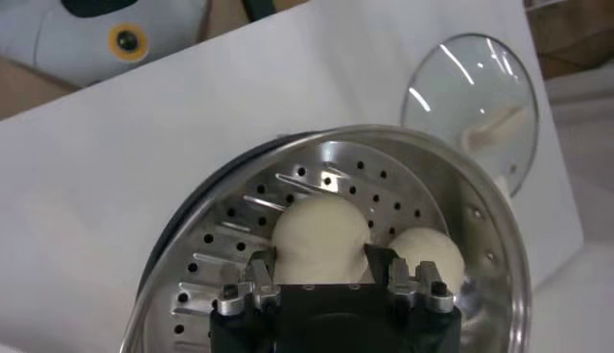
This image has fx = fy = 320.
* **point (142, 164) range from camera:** 34.8 cm
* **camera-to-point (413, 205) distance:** 29.8 cm
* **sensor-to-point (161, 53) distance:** 81.1 cm
